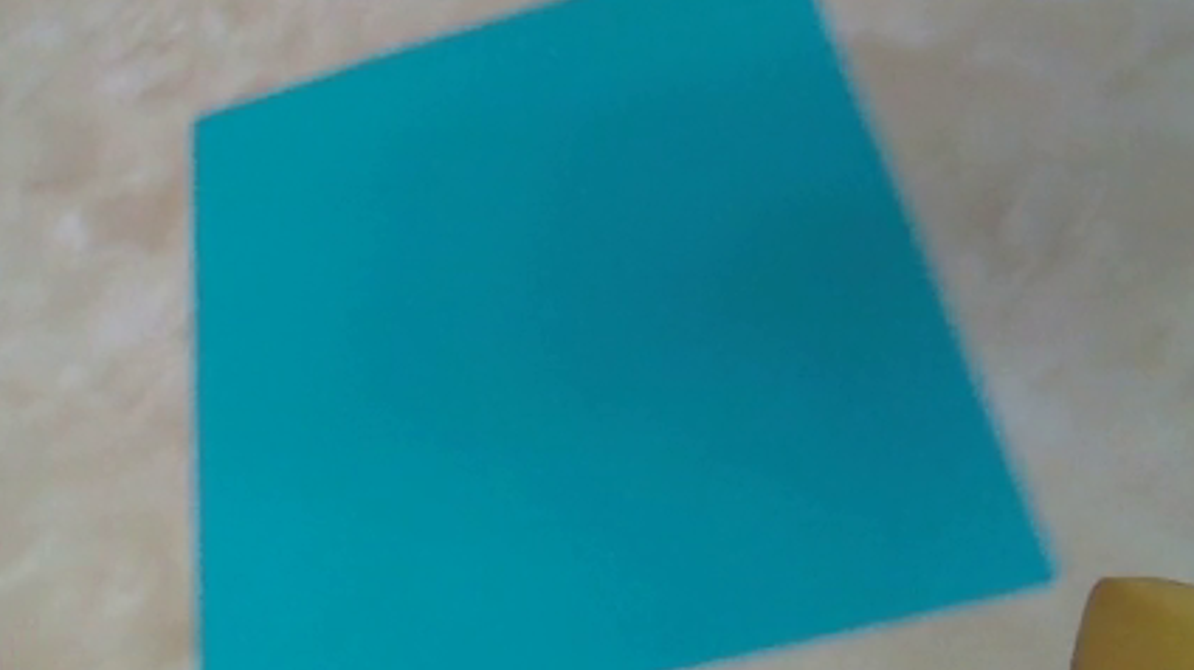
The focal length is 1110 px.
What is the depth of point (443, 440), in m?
0.277
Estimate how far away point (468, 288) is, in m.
0.297
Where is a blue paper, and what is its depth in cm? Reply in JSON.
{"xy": [587, 395], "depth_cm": 27.3}
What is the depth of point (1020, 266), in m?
0.259
